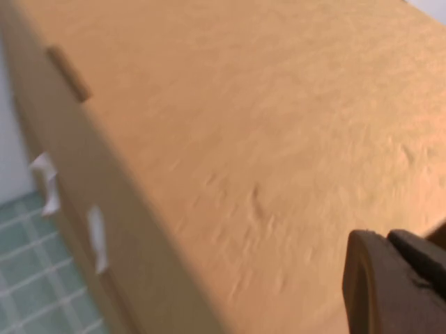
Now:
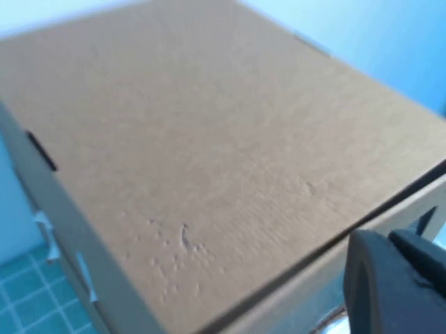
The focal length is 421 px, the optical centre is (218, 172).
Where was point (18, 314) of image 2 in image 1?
[1, 272]
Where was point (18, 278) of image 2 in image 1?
[2, 231]
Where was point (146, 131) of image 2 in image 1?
[194, 63]
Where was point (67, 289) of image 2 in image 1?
[60, 248]
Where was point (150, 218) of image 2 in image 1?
[210, 173]
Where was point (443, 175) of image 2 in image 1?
out of view
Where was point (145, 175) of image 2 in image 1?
[197, 118]
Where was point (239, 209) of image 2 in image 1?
[322, 172]
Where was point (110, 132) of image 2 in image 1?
[148, 58]
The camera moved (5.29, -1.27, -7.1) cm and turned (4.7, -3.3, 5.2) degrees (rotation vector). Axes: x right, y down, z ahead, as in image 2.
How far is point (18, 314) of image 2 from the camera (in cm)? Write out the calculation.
Match in image 1: (1, 272)
Lens distortion: small
Without the rotation = (1, 272) rotated by (-4.7, 3.3, -5.2) degrees = (37, 324)
Shift in x = 37 - 18 = 19 px
Pixels from centre = 37 - 218 = -181 px
Depth = (focal length × move right - pixels from centre × move ahead) / shift = (421 × 5.29 - (-181) × (-7.1)) / 19 = (2227.09 - 1285.1) / 19 = 941.99 / 19 = 49.6 cm
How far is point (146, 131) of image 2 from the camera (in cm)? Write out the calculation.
Match in image 1: (194, 63)
Lens distortion: small
Without the rotation = (194, 63) rotated by (-4.7, 3.3, -5.2) degrees = (210, 101)
Shift in x = 210 - 146 = 64 px
Pixels from centre = 210 - 218 = -8 px
Depth = (focal length × move right - pixels from centre × move ahead) / shift = (421 × 5.29 - (-8) × (-7.1)) / 64 = (2227.09 - 56.8) / 64 = 2170.29 / 64 = 33.9 cm
